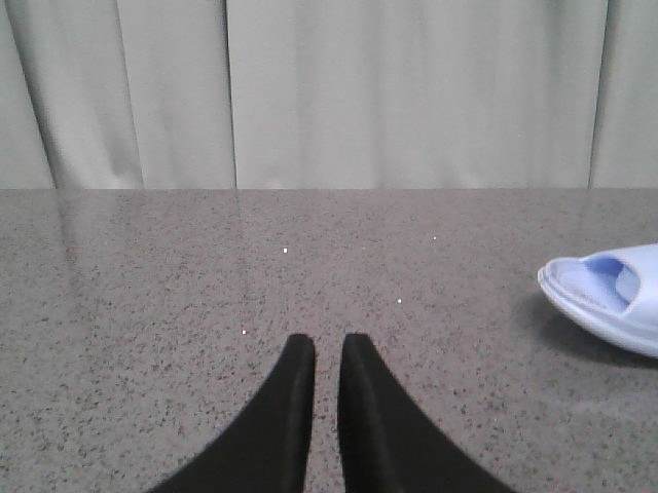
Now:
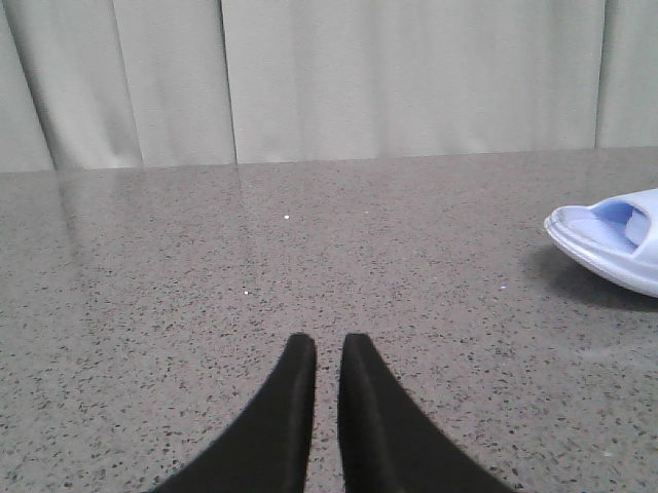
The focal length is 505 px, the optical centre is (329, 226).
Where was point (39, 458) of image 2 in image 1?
out of view
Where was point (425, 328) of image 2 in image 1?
[419, 377]
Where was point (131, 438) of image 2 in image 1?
[129, 486]
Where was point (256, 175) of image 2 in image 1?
[255, 202]
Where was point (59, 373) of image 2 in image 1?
[58, 413]
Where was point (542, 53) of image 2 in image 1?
[539, 95]
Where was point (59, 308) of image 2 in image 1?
[58, 342]
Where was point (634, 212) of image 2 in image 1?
[625, 268]
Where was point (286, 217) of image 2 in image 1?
[284, 250]
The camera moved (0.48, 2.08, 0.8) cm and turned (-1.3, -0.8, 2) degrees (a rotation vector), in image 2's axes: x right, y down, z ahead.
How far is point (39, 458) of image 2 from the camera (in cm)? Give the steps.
Match in image 1: out of view, so can't triangulate
Depth ≈ 21.3 cm
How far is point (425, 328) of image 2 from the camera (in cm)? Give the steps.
Match in image 1: (419, 377)
Lens distortion: small
Without the rotation = (419, 377) rotated by (1.3, 0.8, -2) degrees = (431, 362)
Disparity in y = 362 − 328 = 34 px
Pixels from centre = 362 − 226 = 136 px
Depth = (focal length × move down − pixels from centre × move ahead) / disparity = (505 × 2.08 − 136 × 0.8) / 34 = (1050.4 − 108.8) / 34 = 941.6 / 34 = 27.7 cm
